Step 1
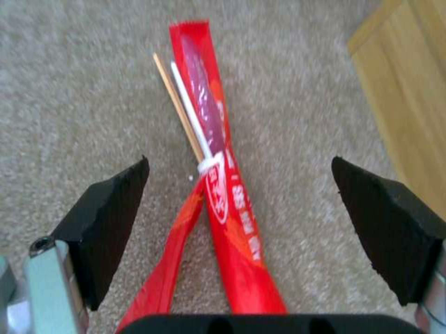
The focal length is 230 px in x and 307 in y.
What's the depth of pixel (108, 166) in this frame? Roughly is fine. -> 7 inches.
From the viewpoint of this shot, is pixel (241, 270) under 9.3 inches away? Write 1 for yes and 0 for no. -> 1
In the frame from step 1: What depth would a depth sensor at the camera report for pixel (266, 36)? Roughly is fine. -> 11 inches.
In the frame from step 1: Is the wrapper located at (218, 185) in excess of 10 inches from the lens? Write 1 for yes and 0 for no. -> 0
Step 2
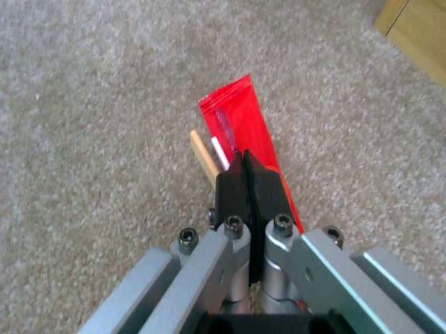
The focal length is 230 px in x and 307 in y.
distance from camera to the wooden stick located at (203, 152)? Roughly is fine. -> 6 inches.
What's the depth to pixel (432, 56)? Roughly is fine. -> 9 inches.
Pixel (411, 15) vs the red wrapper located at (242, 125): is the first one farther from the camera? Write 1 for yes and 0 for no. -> 1
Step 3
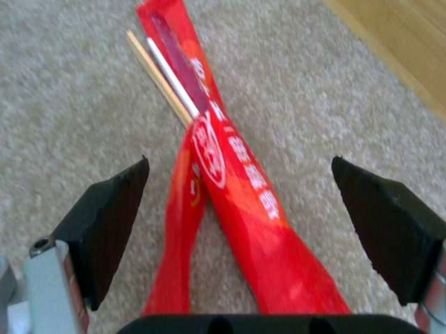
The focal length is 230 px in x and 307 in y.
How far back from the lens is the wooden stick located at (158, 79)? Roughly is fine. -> 7 inches.
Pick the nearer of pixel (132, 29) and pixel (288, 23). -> Pixel (132, 29).
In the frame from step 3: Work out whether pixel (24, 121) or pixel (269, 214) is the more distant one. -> Pixel (24, 121).
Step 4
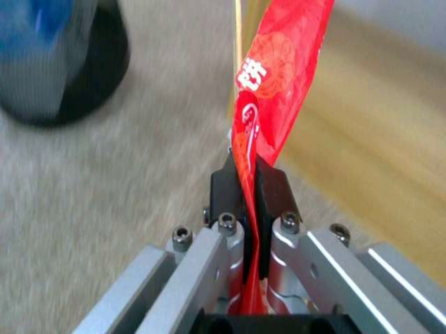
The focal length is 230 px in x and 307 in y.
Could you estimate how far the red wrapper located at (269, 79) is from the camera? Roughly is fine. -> 5 inches.
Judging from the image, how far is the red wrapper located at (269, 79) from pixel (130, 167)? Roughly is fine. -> 9 inches.
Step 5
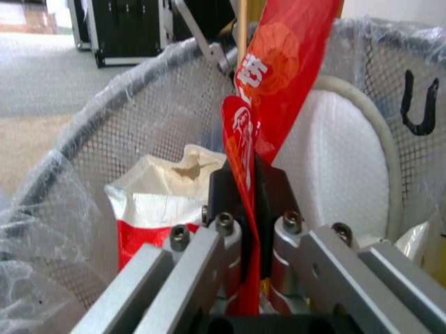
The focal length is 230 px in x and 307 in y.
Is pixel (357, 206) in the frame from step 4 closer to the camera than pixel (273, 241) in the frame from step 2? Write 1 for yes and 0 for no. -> 0
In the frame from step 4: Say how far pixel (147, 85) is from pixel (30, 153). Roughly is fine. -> 7 inches.
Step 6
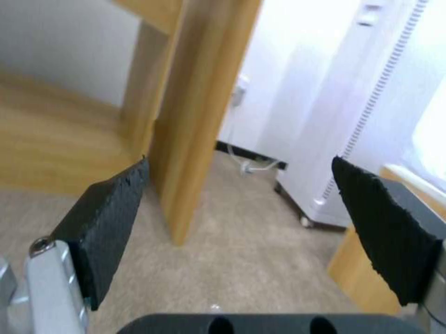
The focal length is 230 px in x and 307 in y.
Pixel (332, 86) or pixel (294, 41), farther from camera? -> Pixel (294, 41).
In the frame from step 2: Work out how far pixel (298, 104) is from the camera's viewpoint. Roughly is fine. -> 8 inches.
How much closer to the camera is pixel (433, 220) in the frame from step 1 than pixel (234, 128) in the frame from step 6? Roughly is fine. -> 55 inches.
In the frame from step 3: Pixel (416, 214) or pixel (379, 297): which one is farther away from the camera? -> Pixel (379, 297).
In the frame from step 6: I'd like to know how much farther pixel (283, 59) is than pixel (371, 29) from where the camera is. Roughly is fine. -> 14 inches.
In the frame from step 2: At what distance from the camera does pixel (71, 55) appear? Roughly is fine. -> 7 inches.
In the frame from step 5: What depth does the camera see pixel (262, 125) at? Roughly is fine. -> 5 inches.
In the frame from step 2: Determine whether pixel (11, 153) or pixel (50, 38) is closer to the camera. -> Pixel (11, 153).
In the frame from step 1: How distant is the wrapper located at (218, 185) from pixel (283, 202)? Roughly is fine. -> 3 inches.
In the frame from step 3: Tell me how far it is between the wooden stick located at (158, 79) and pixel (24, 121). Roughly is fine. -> 4 inches.
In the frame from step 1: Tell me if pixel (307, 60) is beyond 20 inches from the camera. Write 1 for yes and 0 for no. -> 0
